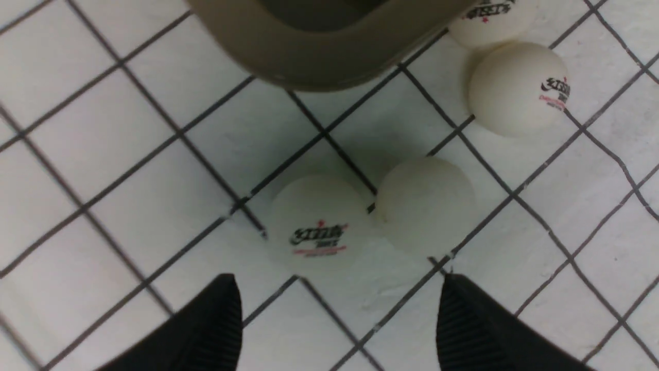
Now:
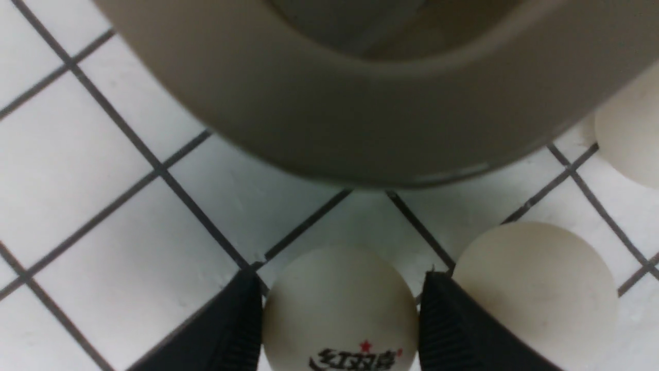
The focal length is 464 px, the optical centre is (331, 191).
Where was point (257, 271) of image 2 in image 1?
[246, 203]
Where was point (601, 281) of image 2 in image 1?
[465, 188]
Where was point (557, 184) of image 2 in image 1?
[448, 140]
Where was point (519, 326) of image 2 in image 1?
[412, 213]
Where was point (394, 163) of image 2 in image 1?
[316, 78]
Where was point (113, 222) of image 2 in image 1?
[145, 170]
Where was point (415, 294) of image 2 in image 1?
[355, 216]
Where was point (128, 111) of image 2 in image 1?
[155, 95]
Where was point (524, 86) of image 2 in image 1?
[372, 45]
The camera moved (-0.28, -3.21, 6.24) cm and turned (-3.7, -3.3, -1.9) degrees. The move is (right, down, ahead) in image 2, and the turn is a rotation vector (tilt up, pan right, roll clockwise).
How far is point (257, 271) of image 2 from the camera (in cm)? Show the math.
In image 1: (246, 203)
Lens distortion: small
Corrected for the turn = (246, 203) rotated by (3.7, 3.3, 1.9) degrees = (273, 171)
Parallax in y = 171 - 271 = -100 px
Pixels from centre = 171 - 191 = -20 px
Depth = (focal length * move down - pixels from centre * move ahead) / parallax = (464 * (-3.21) - (-20) * 6.24) / (-100) = (-1489.44 - (-124.8)) / (-100) = -1364.64 / (-100) = 13.6 cm
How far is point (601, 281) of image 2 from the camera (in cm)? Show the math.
In image 1: (465, 188)
Lens distortion: small
Corrected for the turn = (465, 188) rotated by (3.7, 3.3, 1.9) degrees = (495, 163)
Parallax in y = 163 - 281 = -118 px
Pixels from centre = 163 - 191 = -28 px
Depth = (focal length * move down - pixels from centre * move ahead) / parallax = (464 * (-3.21) - (-28) * 6.24) / (-118) = (-1489.44 - (-174.72)) / (-118) = -1314.72 / (-118) = 11.1 cm
